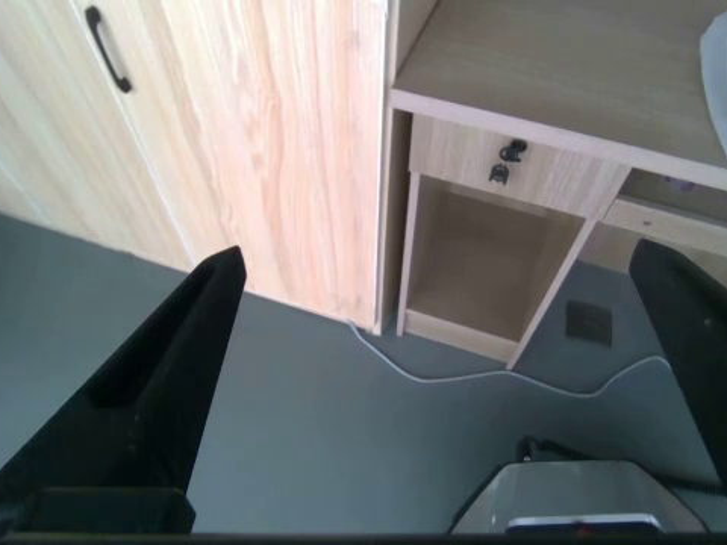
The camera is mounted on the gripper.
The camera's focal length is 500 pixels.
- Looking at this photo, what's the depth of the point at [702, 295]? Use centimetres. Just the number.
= 10.4
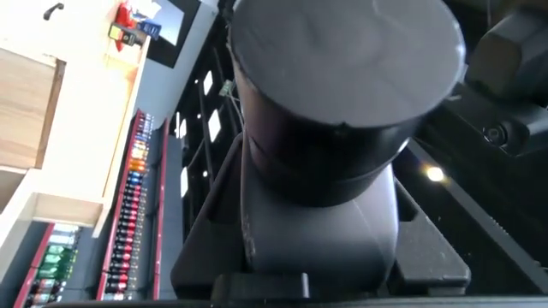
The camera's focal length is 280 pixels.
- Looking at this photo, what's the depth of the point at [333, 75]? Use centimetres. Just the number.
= 4.5
